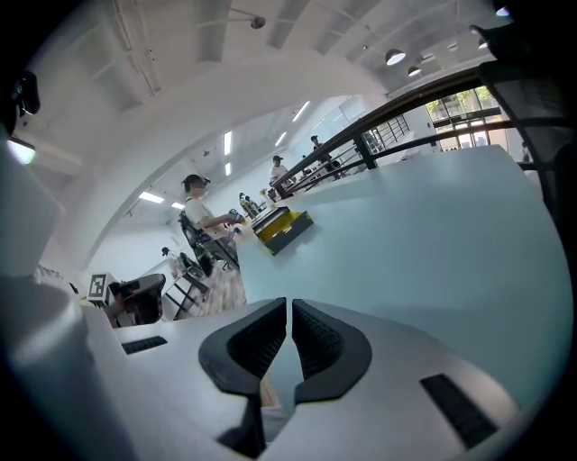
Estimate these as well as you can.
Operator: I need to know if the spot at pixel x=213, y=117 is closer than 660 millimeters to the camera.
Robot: no
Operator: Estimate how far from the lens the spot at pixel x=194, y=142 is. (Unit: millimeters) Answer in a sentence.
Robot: The distance between the lens and the spot at pixel x=194, y=142 is 1473 millimeters.
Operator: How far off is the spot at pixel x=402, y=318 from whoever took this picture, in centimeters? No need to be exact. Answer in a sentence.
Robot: The spot at pixel x=402, y=318 has a depth from the camera of 10 centimeters.
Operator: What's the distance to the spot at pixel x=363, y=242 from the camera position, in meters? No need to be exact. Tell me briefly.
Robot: The depth of the spot at pixel x=363, y=242 is 0.24 meters.
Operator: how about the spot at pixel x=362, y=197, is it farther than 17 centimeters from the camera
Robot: yes
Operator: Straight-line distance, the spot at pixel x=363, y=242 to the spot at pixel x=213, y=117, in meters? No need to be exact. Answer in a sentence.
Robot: As the crow flies, the spot at pixel x=363, y=242 to the spot at pixel x=213, y=117 is 2.48 meters.
